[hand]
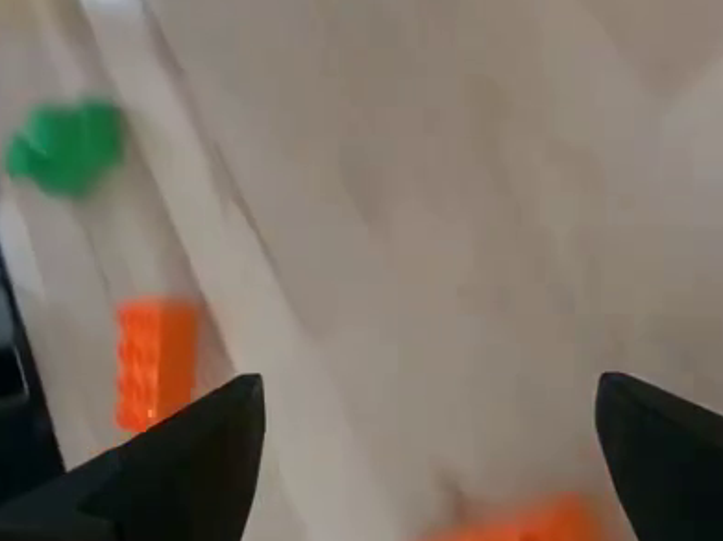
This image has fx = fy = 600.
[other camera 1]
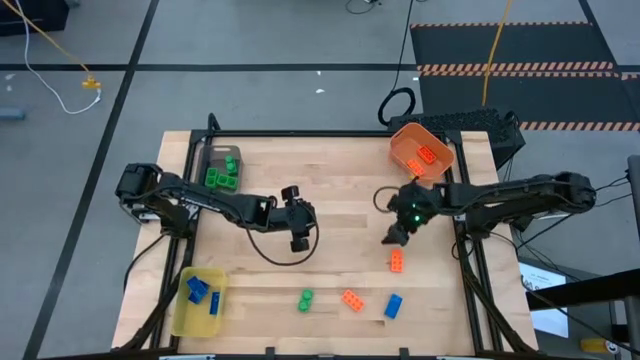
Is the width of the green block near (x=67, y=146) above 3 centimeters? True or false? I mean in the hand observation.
true
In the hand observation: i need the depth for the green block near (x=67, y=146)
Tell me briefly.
The green block near (x=67, y=146) sits about 29.9 centimeters away.
